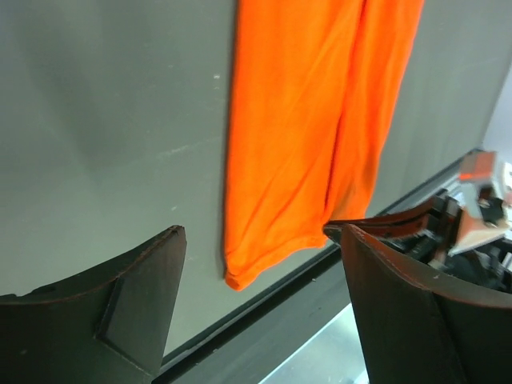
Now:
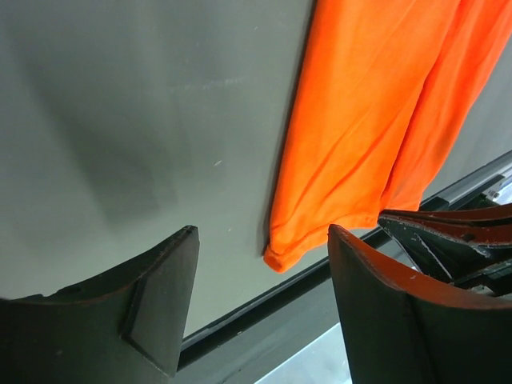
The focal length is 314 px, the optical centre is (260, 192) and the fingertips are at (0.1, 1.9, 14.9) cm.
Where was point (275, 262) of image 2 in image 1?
[233, 282]
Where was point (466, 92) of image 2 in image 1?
[375, 132]
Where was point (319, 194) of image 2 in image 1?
[264, 223]
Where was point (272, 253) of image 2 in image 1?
[230, 275]
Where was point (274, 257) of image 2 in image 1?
[232, 278]
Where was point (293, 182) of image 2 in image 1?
[237, 215]
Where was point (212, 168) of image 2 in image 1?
[169, 213]
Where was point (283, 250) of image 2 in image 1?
[239, 271]
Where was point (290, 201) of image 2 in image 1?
[238, 230]
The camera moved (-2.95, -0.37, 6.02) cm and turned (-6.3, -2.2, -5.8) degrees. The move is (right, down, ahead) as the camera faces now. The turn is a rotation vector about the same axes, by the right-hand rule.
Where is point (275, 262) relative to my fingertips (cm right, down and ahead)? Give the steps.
Same point in image 1: (233, 282)
Lens distortion: small
Corrected for the turn = (233, 282) rotated by (6.3, 2.2, 5.8) degrees = (239, 243)
Disparity in x = 239 - 275 = -36 px
Pixels from centre = 239 - 260 = -21 px
Depth = (focal length * move right - pixels from centre * move ahead) / disparity = (314 * (-2.95) - (-21) * 6.02) / (-36) = (-926.3 - (-126.42)) / (-36) = -799.88 / (-36) = 22.2 cm
Right of the camera = (x - centre x) * depth / focal length = (275 - 260) * 22.2 / 314 = 1.1 cm
Down from the camera = (y - centre y) * depth / focal length = (262 - 192) * 22.2 / 314 = 4.9 cm
Offset = (right, down, depth) - fingertips = (1.1, 4.9, 22.2) - (0.1, 1.9, 14.9) = (1.0, 3.0, 7.3) cm
Between the fingers? no
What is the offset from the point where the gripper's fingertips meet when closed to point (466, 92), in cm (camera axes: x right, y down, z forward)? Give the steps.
Same point in image 1: (375, 132)
Lens distortion: small
Corrected for the turn = (375, 132) rotated by (6.3, 2.2, 5.8) degrees = (400, 107)
Disparity in x = 400 - 466 = -66 px
Pixels from centre = 400 - 260 = 140 px
Depth = (focal length * move right - pixels from centre * move ahead) / disparity = (314 * (-2.95) - 140 * 6.02) / (-66) = (-926.3 - 842.8) / (-66) = -1769.1 / (-66) = 26.8 cm
Right of the camera ≈ 17.9 cm
Down from the camera ≈ -8.7 cm
Offset = (right, down, depth) - fingertips = (17.9, -8.7, 26.8) - (0.1, 1.9, 14.9) = (17.8, -10.6, 11.9) cm
Between the fingers? no
